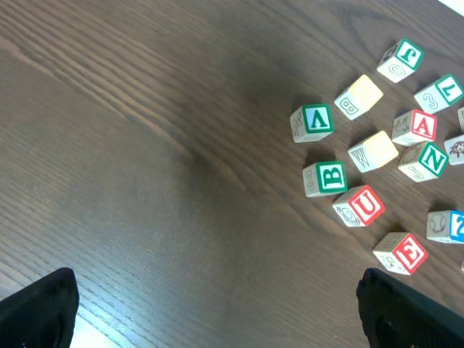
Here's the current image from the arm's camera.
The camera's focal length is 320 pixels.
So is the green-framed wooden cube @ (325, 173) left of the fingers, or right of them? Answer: right
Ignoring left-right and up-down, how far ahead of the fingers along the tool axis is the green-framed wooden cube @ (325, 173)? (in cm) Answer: 20.5 cm
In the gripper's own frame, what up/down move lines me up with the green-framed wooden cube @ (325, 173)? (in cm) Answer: down: 6.1 cm
